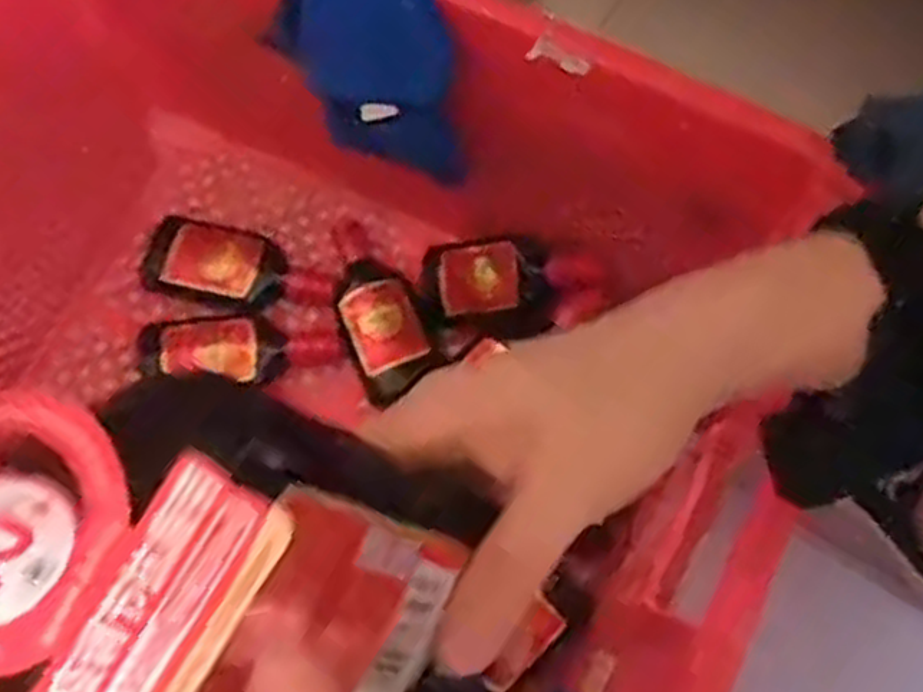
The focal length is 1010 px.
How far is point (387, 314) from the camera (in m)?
0.823
